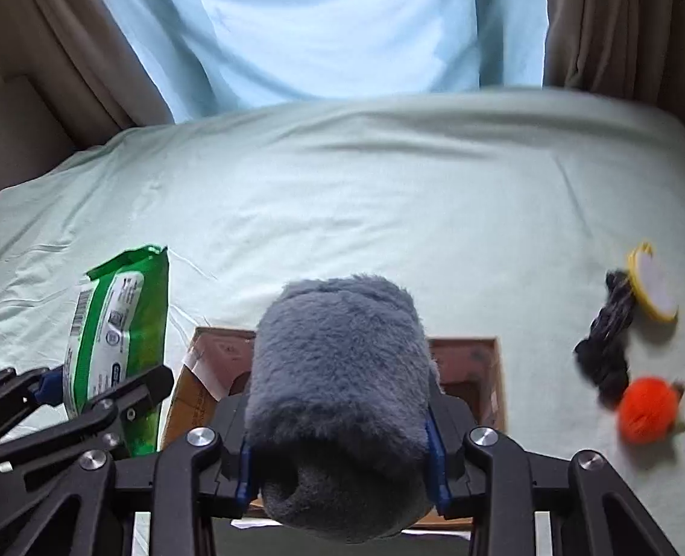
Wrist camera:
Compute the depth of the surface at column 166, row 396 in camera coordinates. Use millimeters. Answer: 170 millimeters
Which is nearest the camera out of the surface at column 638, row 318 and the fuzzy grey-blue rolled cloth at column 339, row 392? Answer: The fuzzy grey-blue rolled cloth at column 339, row 392
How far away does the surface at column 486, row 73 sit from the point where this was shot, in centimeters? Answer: 86.3 centimeters
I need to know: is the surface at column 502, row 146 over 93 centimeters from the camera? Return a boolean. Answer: False
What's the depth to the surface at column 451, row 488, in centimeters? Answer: 6.5 centimeters
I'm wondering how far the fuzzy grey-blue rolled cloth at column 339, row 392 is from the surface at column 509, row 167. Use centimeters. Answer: 59.7 centimeters
